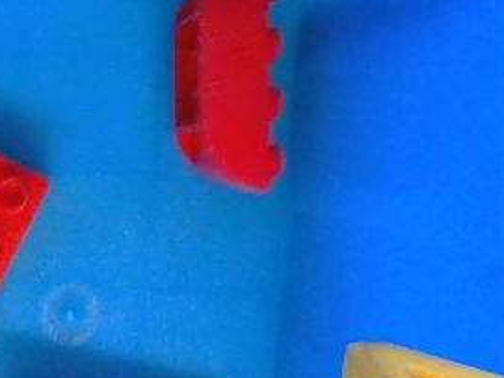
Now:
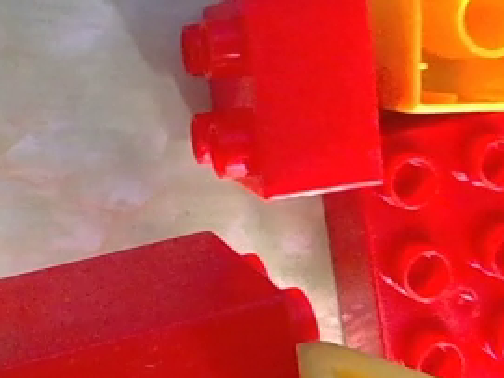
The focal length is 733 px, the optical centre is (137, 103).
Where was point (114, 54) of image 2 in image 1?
out of view
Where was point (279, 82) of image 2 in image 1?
out of view
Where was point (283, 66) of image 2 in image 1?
out of view
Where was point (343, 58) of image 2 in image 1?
out of view
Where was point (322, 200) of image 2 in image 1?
out of view
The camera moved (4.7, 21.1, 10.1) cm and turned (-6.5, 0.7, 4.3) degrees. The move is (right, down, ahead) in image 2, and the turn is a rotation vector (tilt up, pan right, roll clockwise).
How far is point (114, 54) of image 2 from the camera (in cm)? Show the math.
Same point in image 1: out of view, so can't triangulate
Estimated depth ≈ 13.8 cm
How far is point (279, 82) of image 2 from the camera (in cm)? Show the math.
Same point in image 1: out of view, so can't triangulate
Estimated depth ≈ 11.0 cm
